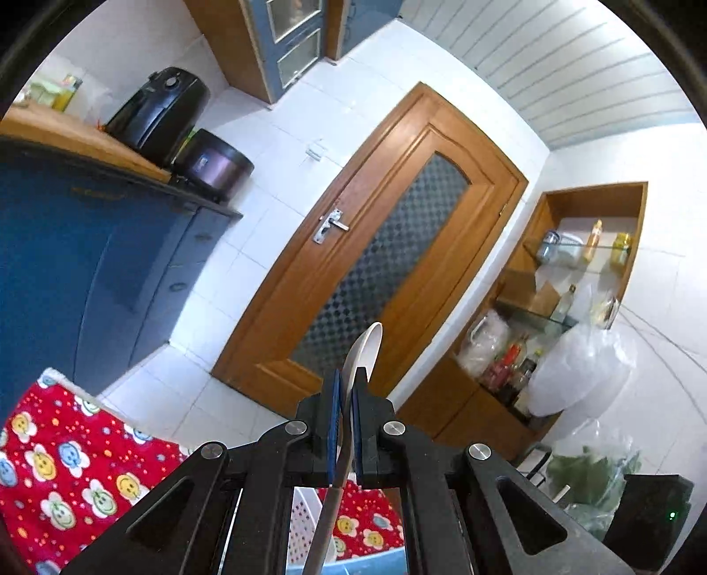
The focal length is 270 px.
The point at [187, 386] is at a depth of 109.0 centimeters.
The point at [141, 231] sits 52.3 centimeters from the camera.
The Euclidean distance from the point at [419, 93] to the point at [534, 431] measures 159.2 centimeters.
The point at [388, 458] appears at a camera distance of 7.1 centimeters.
In camera coordinates, the point at [419, 93] has a depth of 109.4 centimeters.
From the camera's viewpoint, the farther of the point at [502, 227] and the point at [534, 431] is the point at [502, 227].
